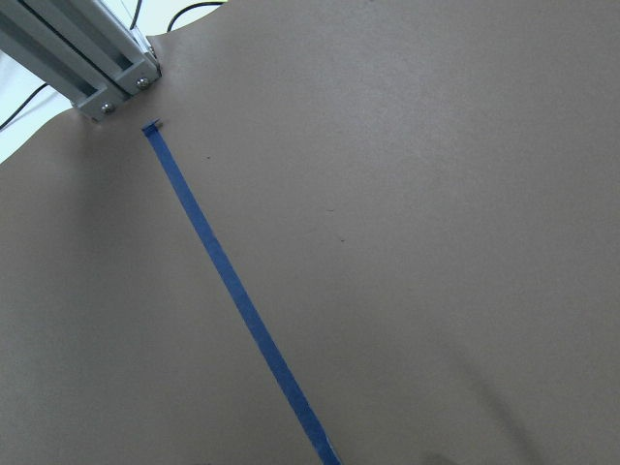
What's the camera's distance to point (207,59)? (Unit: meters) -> 0.340 meters
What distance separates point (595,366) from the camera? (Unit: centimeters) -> 22.9 centimeters
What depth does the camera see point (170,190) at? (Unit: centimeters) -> 31.8 centimeters
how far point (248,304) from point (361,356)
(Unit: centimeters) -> 7.8 centimeters
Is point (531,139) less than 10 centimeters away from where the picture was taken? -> no
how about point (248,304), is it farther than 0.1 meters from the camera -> yes
